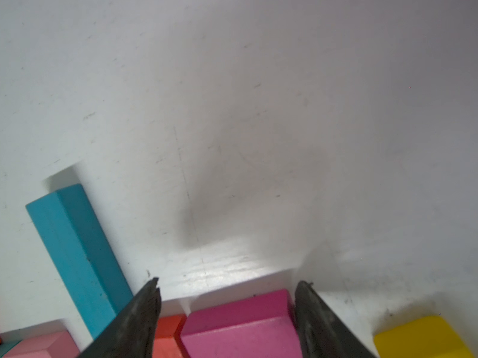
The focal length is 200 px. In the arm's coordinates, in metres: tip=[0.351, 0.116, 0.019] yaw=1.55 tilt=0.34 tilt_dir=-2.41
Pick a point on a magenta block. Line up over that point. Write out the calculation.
Magenta block: pixel (245, 328)
Where the gripper would land: (226, 275)
Offset right in the picture ≈ 0.012 m
Offset up in the picture ≈ -0.014 m
Picture right, in the arm's axes = (cos(yaw), sin(yaw)) = (cos(1.55), sin(1.55)) = (0.021, 1.000)
Picture up, in the arm's axes = (-sin(yaw), cos(yaw)) = (-1.000, 0.021)
Move = offset right × picture right + offset up × picture up = 0.012 × (0.021, 1.000) + (-0.014) × (-1.000, 0.021) = (0.014, 0.012) m
Goal = tip + move = (0.351, 0.116) + (0.014, 0.012) = (0.365, 0.128) m
Distance to move = √(0.014² + 0.012²) = 0.018 m
Lined up before moving (within 0.02 m)? 0.018 < 0.02, so yes
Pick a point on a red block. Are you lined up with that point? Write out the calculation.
Red block: pixel (170, 335)
Where the gripper would land: (226, 275)
Offset right in the picture ≈ -0.027 m
Offset up in the picture ≈ -0.030 m
Picture right, in the arm's axes = (cos(yaw), sin(yaw)) = (cos(1.55), sin(1.55)) = (0.021, 1.000)
Picture up, in the arm's axes = (-sin(yaw), cos(yaw)) = (-1.000, 0.021)
Move = offset right × picture right + offset up × picture up = -0.027 × (0.021, 1.000) + (-0.030) × (-1.000, 0.021) = (0.029, -0.028) m
Goal = tip + move = (0.351, 0.116) + (0.029, -0.028) = (0.380, 0.088) m
Distance to move = √(0.029² + (-0.028)²) = 0.040 m
Lined up (within 0.02 m)? 0.040 ≥ 0.02, so no
